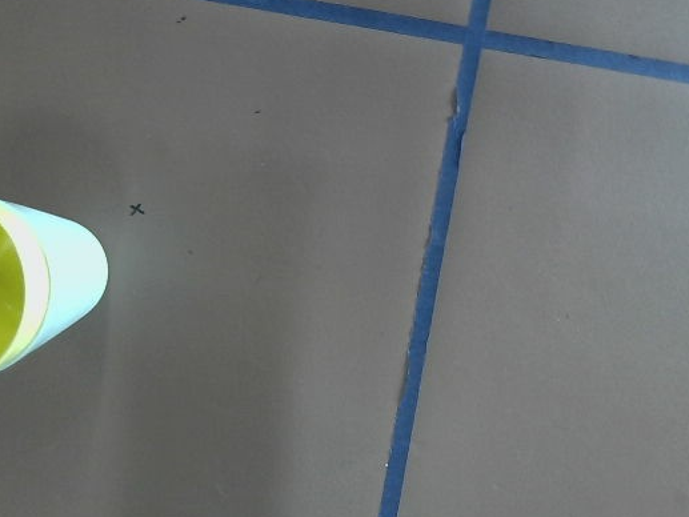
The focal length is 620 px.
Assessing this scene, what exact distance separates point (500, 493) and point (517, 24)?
0.257m

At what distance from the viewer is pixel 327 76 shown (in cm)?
33.1

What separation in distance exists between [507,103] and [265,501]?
25.4 centimetres

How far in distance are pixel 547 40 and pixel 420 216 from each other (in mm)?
118

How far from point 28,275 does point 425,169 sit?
0.197 metres

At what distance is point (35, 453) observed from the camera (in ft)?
1.130

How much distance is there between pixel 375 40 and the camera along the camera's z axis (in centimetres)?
32.9

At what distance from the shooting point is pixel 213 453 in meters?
0.343

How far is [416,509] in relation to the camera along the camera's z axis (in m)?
0.343

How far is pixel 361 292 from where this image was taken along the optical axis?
337mm

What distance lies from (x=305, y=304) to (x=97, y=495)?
0.506ft

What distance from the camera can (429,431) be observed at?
1.118ft

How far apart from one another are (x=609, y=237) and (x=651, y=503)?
0.148 meters

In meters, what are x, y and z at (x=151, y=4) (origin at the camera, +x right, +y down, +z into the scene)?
(-0.104, -0.137, 0.330)

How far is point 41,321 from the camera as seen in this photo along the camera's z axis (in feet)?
0.835

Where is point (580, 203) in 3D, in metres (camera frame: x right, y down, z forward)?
(0.129, -0.030, 0.332)

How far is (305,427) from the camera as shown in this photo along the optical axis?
34.2 cm

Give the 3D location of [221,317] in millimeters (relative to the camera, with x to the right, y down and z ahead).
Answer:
(-67, 32, 339)
